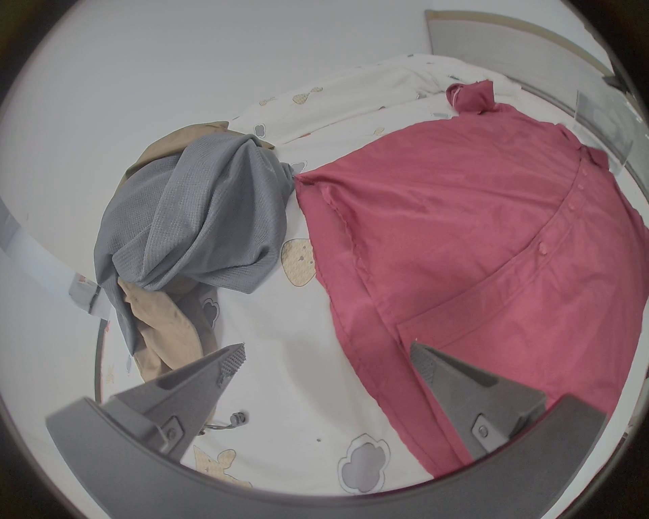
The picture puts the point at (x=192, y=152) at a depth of 5.6 inches.
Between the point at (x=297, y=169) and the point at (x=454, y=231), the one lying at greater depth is the point at (x=297, y=169).
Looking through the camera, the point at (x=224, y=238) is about 6.0 inches away.
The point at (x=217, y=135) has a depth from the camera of 6.7 inches.
